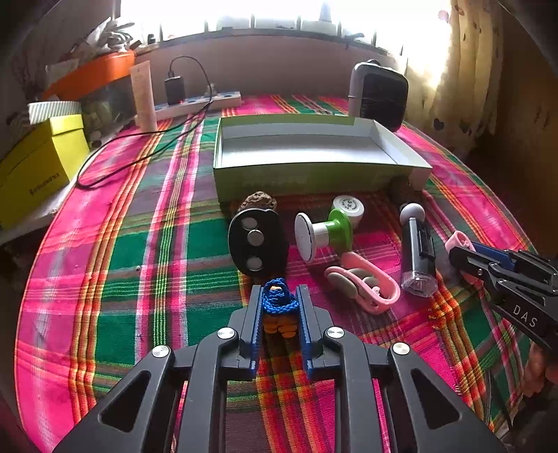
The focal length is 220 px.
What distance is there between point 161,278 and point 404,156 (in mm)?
301

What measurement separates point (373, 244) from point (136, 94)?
17.04 inches

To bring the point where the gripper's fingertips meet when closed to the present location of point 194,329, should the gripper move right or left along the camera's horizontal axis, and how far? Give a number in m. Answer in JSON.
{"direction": "left", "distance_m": 0.051}

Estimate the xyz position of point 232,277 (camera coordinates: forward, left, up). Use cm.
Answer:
(14.1, 3.1, -2.7)

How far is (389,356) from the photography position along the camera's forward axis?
0.064 meters

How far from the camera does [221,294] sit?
132mm

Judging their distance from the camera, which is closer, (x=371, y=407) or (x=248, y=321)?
(x=371, y=407)

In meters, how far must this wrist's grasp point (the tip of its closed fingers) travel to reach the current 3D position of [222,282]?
0.039

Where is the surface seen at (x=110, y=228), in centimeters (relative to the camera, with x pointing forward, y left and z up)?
(16.5, 16.6, 0.8)

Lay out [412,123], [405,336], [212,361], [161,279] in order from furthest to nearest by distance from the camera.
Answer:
[412,123], [161,279], [405,336], [212,361]

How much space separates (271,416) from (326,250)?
120 millimetres

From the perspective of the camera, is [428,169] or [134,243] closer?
[134,243]

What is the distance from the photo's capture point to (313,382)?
9.7 cm

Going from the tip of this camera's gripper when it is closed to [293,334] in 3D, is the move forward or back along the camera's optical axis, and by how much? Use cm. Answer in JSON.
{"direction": "back", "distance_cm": 1.8}

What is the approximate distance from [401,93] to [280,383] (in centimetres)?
45.2

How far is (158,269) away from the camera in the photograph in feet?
0.463

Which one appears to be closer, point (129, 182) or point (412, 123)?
point (129, 182)

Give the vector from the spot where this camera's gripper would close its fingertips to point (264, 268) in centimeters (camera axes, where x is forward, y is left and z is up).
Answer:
(0.6, 0.9, 1.4)

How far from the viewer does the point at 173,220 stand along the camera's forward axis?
0.568 feet

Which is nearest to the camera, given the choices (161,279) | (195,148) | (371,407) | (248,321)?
(371,407)

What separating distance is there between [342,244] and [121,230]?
19.3 cm

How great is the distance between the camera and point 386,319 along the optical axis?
0.122m

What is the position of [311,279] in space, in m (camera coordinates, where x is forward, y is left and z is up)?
(0.142, -0.022, -0.029)

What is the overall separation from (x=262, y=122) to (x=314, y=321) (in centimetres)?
27.2

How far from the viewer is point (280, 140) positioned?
27.8 centimetres

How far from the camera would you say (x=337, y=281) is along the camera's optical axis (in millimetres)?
127

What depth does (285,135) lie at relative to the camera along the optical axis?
28.9cm
